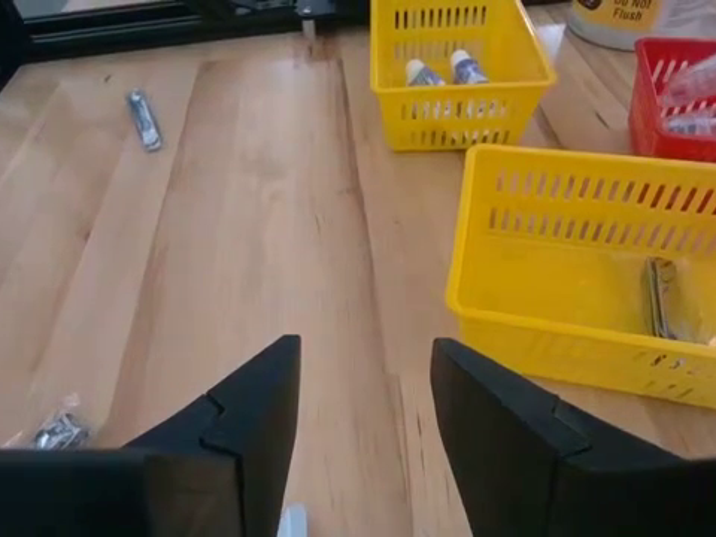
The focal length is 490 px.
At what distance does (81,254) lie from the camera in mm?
300

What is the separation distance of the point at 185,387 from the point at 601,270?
0.228 meters

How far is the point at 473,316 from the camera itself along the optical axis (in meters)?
0.190

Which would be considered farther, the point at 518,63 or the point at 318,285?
the point at 518,63

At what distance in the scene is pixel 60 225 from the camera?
0.319 meters

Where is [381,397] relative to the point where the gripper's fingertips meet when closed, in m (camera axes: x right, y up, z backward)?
(0.007, -0.042, -0.121)

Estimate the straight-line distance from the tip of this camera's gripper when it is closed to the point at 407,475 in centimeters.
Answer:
12.0

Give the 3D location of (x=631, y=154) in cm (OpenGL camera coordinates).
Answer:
(18.6, 7.8, -34.0)

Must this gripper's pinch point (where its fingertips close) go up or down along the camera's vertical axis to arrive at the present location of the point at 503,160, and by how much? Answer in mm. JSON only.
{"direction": "up", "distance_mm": 75}

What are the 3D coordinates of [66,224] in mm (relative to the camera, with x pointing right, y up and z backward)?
(-200, 30, -320)

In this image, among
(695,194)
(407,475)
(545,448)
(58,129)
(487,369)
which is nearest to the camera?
(545,448)

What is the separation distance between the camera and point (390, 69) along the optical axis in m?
0.411

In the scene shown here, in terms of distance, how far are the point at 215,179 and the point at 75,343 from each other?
146 millimetres

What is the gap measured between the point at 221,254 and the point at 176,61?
0.275 m

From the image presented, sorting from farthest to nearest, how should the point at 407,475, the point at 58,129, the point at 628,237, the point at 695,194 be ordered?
the point at 58,129
the point at 628,237
the point at 695,194
the point at 407,475

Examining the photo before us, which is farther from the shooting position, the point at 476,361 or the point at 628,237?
the point at 628,237

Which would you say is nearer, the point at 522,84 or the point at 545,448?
the point at 545,448

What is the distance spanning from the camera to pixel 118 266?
0.292 m

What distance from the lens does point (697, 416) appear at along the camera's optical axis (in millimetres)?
218

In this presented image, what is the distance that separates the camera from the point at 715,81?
12.75 inches

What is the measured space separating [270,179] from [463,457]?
281 millimetres

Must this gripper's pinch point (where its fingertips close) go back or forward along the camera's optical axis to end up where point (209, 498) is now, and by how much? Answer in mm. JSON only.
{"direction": "back", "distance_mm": 61}

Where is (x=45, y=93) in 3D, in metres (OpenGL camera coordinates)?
(-0.296, 0.166, -0.440)

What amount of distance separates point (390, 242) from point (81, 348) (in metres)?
0.184

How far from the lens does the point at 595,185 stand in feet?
0.843

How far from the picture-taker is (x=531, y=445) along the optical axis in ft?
0.216

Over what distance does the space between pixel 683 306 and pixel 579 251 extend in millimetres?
56
